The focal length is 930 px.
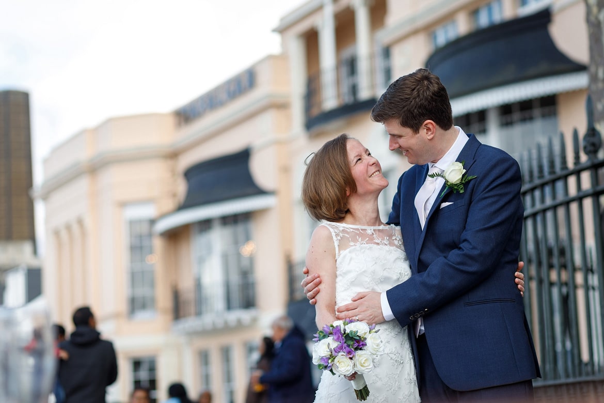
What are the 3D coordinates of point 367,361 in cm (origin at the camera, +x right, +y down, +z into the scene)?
(27, 65, 381)

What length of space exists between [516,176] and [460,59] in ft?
42.0

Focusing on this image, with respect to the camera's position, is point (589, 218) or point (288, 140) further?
point (288, 140)

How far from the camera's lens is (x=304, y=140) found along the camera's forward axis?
22984 mm

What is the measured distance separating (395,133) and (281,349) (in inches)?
260

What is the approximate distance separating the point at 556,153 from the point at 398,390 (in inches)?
415

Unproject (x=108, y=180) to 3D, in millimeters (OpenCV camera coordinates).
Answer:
(-6003, -663, 28906)

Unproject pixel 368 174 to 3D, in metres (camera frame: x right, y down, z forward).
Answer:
(0.31, -0.13, 4.31)

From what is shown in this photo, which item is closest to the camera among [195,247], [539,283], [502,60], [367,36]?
[539,283]

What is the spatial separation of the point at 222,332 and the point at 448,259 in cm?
2224

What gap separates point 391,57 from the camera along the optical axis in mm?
20500

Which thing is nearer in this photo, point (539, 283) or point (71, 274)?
point (539, 283)

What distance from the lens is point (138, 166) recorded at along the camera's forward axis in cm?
2844

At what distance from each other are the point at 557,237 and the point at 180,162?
74.0 ft

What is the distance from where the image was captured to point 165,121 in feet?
94.1

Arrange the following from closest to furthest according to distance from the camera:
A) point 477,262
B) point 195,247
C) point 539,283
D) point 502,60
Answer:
point 477,262, point 539,283, point 502,60, point 195,247

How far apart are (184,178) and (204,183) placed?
5.15 ft

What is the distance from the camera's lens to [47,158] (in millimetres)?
33562

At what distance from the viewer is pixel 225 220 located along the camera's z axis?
25531 mm

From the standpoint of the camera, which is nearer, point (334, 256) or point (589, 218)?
point (334, 256)

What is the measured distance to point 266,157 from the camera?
24125 mm

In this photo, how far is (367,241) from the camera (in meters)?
4.36

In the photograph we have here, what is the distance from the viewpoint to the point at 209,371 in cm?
2642
